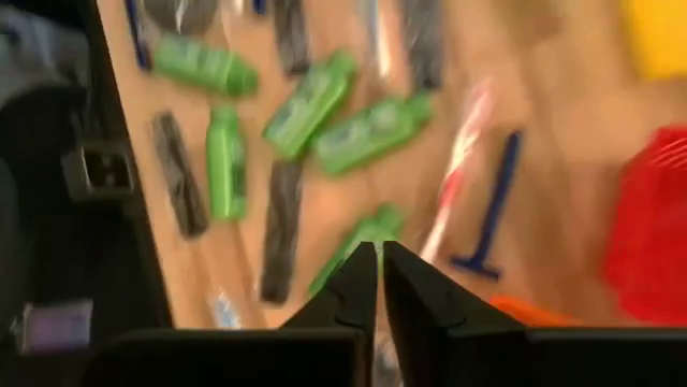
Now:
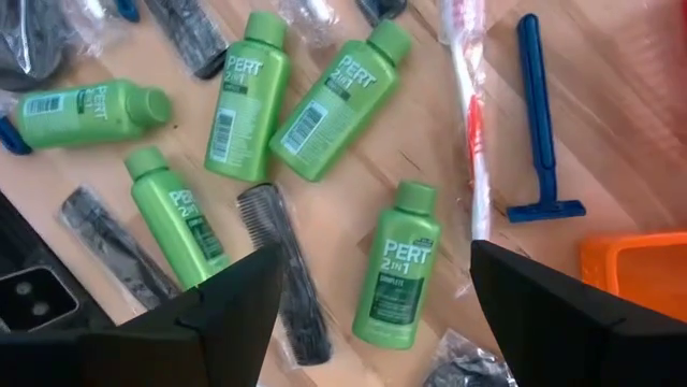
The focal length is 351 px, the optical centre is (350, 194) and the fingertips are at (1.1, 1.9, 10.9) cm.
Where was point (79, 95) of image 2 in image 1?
[203, 53]
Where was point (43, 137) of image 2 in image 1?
[166, 67]
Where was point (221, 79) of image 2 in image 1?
[299, 82]
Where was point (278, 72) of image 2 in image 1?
[336, 96]
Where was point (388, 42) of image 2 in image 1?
[415, 110]
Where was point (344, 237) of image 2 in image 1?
[332, 223]
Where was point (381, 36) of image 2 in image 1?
[414, 103]
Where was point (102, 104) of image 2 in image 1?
[214, 66]
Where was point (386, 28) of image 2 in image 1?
[421, 98]
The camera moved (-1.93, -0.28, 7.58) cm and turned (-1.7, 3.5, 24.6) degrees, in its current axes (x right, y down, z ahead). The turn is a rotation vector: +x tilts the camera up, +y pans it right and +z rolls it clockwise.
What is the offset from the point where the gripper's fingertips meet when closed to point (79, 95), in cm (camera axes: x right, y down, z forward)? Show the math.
Same point in image 1: (203, 53)
Lens distortion: small
With the camera's turn undone = (203, 53) rotated by (1.7, -3.5, -24.6) degrees = (126, 118)
Parallax in x = 126 − 79 = 47 px
Pixels from centre = 126 − 350 = -224 px
Depth = (focal length × move right − pixels from centre × move ahead) ÷ parallax = (351 × (-1.93) − (-224) × 7.58) ÷ 47 = (-677.43 − (-1697.92)) ÷ 47 = 1020.49 ÷ 47 = 21.7 cm
Right of the camera ≈ -17.0 cm
Down from the camera ≈ -6.2 cm
Offset = (right, down, depth) − fingertips = (-17.0, -6.2, 21.7) − (1.1, 1.9, 10.9) = (-18.1, -8.1, 10.8) cm
Between the fingers? no
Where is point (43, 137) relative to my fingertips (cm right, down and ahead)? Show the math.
Same point in image 1: (166, 67)
Lens distortion: small
With the camera's turn undone = (166, 67) rotated by (1.7, -3.5, -24.6) degrees = (96, 148)
Parallax in x = 96 − 43 = 53 px
Pixels from centre = 96 − 350 = -254 px
Depth = (focal length × move right − pixels from centre × move ahead) ÷ parallax = (351 × (-1.93) − (-254) × 7.58) ÷ 53 = (-677.43 − (-1925.32)) ÷ 53 = 1247.89 ÷ 53 = 23.5 cm
Right of the camera ≈ -20.8 cm
Down from the camera ≈ -3.9 cm
Offset = (right, down, depth) − fingertips = (-20.8, -3.9, 23.5) − (1.1, 1.9, 10.9) = (-21.9, -5.8, 12.6) cm
Between the fingers? no
